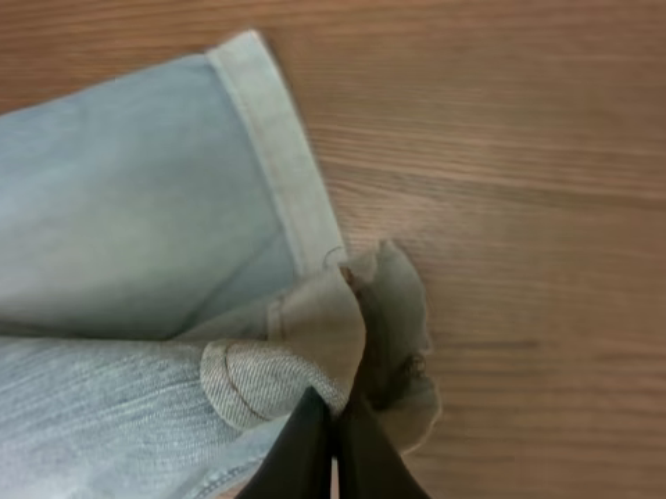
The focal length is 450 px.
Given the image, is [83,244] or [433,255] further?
[83,244]

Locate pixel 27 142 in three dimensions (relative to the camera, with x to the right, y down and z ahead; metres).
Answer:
(-0.221, -0.078, 0.322)

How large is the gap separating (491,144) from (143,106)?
234mm

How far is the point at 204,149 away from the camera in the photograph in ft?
0.988

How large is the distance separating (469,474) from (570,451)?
0.059 metres

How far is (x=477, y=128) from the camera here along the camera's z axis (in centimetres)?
27.6

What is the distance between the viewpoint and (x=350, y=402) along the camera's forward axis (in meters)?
0.084

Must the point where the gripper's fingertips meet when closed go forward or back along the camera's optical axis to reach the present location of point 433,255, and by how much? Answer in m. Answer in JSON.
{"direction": "forward", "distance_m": 0.180}

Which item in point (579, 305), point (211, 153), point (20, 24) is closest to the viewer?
point (579, 305)

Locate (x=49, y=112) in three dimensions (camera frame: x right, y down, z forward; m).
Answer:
(-0.204, -0.098, 0.320)

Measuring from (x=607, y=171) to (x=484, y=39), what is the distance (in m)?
0.109

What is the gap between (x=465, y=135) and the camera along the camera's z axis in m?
0.277

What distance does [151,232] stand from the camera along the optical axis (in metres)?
0.303

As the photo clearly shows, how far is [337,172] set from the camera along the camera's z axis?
0.287m

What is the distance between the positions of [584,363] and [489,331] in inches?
2.22

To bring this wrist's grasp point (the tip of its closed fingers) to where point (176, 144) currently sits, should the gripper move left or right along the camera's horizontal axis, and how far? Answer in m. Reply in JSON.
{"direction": "left", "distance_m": 0.106}

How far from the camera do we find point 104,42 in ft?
1.042

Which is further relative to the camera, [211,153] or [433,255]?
[211,153]

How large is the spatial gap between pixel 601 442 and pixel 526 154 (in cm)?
17.3

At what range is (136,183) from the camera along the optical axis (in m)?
0.307

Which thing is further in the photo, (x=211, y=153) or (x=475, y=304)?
(x=211, y=153)

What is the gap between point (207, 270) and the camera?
0.971 feet

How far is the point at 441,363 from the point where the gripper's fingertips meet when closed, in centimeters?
19.1

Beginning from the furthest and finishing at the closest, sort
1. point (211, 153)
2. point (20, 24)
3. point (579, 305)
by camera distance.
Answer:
point (20, 24) → point (211, 153) → point (579, 305)

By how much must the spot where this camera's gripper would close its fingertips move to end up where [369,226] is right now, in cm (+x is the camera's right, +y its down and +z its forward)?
(2.3, -4.9, 18.7)

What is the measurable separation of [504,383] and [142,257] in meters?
0.245

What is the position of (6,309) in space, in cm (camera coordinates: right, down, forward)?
(-23.1, 4.3, 31.6)
